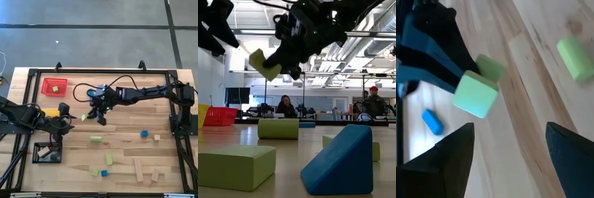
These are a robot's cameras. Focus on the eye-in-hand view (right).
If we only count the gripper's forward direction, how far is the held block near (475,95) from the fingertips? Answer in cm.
3.6 centimetres
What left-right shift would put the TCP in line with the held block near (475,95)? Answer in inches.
1.0 inches to the left
